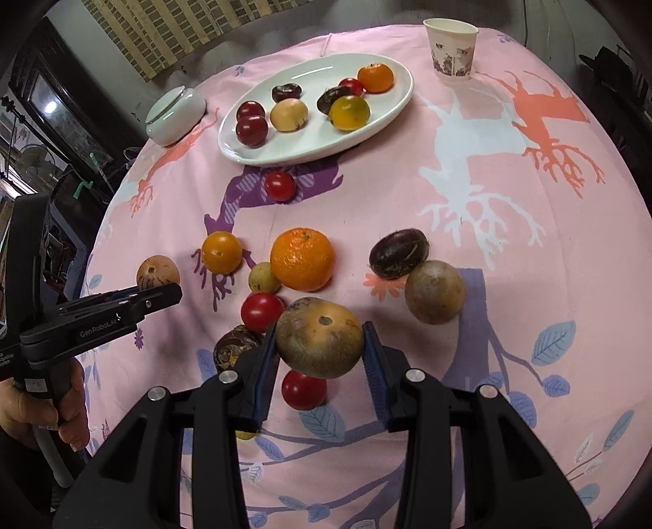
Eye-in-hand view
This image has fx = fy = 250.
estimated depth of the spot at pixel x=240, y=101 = 30.8 centimetres.
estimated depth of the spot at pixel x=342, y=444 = 14.2 centimetres.
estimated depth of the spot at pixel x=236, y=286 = 21.8 centimetres.
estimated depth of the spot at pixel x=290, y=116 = 24.9 centimetres.
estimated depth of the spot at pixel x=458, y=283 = 13.6 centimetres.
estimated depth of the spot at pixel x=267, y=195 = 24.7 centimetres.
